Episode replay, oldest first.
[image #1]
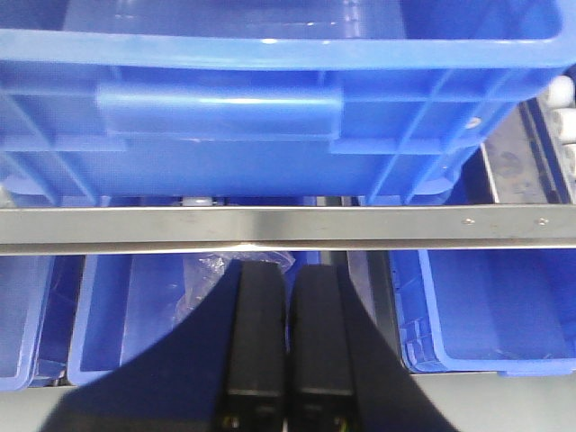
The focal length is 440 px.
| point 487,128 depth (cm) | 23.7 |
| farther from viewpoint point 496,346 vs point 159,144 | point 496,346 |
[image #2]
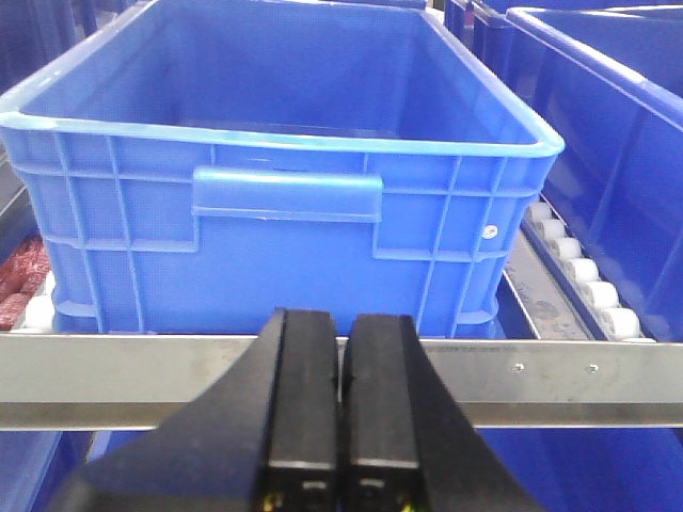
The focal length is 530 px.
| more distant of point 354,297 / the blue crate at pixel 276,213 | point 354,297 |
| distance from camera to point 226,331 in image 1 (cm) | 8.7 |
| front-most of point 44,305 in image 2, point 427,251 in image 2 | point 427,251 in image 2 |
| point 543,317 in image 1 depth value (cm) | 87.0 |
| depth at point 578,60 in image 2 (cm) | 51.5 |
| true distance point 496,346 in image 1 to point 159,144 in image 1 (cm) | 85.1 |
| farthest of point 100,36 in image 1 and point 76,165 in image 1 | point 76,165 in image 1 |
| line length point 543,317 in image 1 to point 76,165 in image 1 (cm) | 91.7 |
